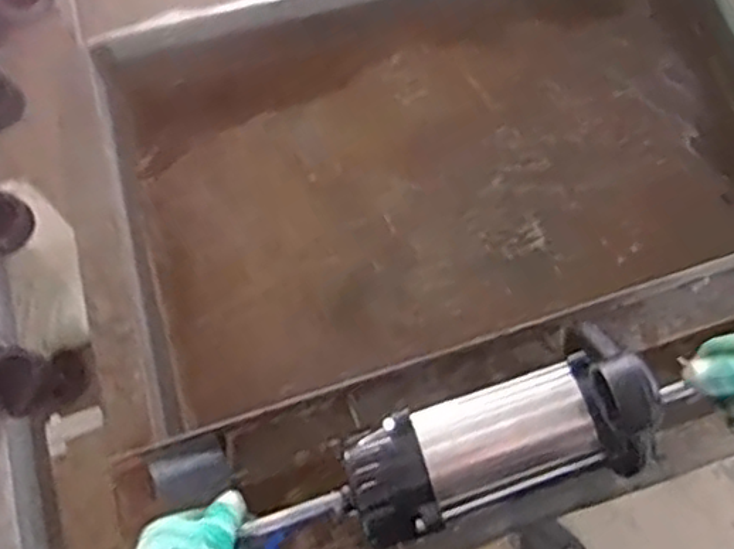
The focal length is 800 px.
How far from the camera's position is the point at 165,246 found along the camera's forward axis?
0.908 metres

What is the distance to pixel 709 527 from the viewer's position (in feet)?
4.806

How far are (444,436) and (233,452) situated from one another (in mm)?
193

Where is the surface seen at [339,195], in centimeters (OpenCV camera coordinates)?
(-2.8, -9.1, 89.3)

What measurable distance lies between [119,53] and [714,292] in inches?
25.83

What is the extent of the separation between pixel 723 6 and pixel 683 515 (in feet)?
3.375

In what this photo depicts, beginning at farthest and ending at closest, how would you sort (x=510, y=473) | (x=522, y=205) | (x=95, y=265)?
(x=522, y=205)
(x=95, y=265)
(x=510, y=473)

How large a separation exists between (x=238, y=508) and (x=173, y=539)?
0.199ft

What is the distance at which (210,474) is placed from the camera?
0.705 meters

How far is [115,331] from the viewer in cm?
75.3

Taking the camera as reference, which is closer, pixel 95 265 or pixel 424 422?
pixel 424 422

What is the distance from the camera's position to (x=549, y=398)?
24.57 inches

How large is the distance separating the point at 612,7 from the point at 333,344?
0.542 metres

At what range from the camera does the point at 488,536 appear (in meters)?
0.677

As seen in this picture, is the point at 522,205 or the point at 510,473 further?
the point at 522,205

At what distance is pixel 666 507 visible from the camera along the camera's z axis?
155.1 centimetres

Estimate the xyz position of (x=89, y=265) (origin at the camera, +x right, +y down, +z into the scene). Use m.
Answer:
(-0.256, -0.013, 0.784)

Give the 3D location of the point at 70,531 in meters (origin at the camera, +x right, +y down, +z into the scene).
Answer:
(-0.456, 0.391, 1.366)

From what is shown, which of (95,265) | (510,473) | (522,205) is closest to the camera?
(510,473)

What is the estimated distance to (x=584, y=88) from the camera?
3.137ft

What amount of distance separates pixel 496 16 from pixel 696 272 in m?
0.422

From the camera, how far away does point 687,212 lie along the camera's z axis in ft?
2.850
